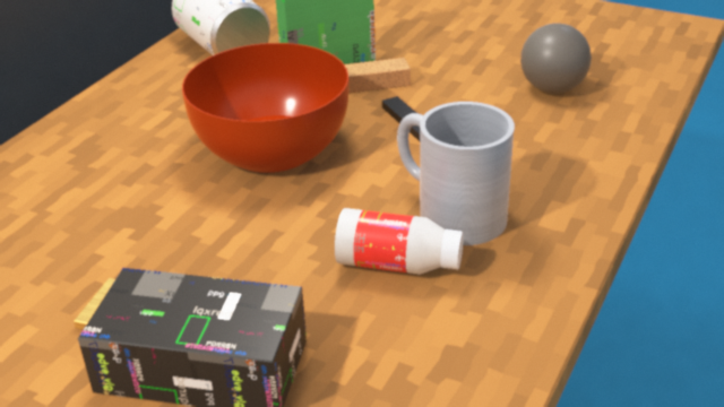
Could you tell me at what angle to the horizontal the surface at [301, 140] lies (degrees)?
79

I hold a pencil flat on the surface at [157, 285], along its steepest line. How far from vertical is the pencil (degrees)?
90

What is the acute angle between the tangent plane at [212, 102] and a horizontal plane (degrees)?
66

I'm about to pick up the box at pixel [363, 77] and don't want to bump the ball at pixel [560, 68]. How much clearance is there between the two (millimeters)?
115

